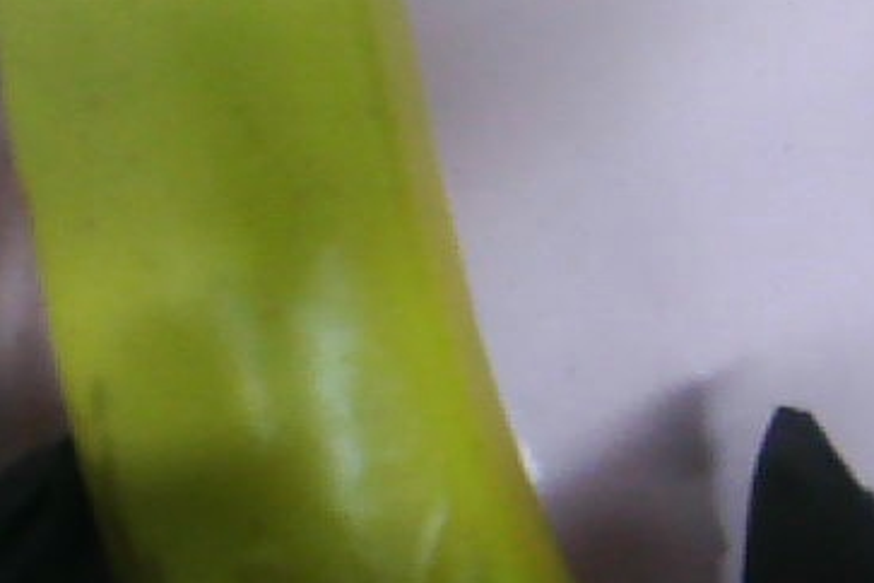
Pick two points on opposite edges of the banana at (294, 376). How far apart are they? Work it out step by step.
Actual size ≈ 3.4 cm
Opposite edges: (85, 467), (467, 302)
Size in the image = √((467 − 85)² + (467 − 302)²) = 416 px
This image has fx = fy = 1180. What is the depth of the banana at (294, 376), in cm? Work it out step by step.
Depth = focal length × actual size ÷ size in the image = 1180 × 3.4 ÷ 416 = 9.6 cm
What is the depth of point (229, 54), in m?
0.092
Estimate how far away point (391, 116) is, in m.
0.097
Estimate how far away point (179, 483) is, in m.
0.093
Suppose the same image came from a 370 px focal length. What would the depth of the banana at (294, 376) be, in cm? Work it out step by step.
Depth = focal length × actual size ÷ size in the image = 370 × 3.4 ÷ 416 = 3.0 cm
